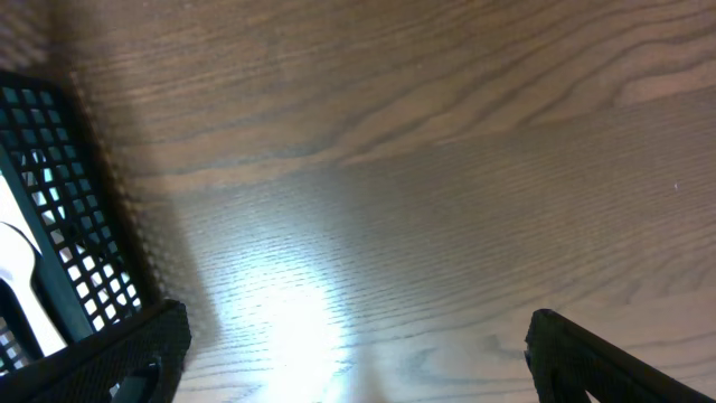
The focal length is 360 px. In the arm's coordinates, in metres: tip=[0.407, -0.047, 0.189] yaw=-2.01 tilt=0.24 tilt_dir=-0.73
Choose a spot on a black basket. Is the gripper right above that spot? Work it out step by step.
Black basket: at (91, 280)
Going straight down, the gripper lands at: (338, 195)
Gap right in the image ~ -0.168 m
Gap up in the image ~ -0.048 m
Image right, in the arm's axes = (cos(yaw), sin(yaw)) = (cos(-2.01), sin(-2.01)) = (-0.425, -0.905)
Image up, in the arm's axes = (-sin(yaw), cos(yaw)) = (0.905, -0.425)
Move = gap right * image right + gap up * image up = -0.168 * (-0.425, -0.905) + (-0.048) * (0.905, -0.425) = (0.028, 0.172) m
New position = tip + move = (0.407, -0.047) + (0.028, 0.172) = (0.435, 0.125) m
Length of the move = sqrt(0.028**2 + 0.172**2) = 0.174 m
Lined up (within 0.02 m)? 0.174 >= 0.02, so no
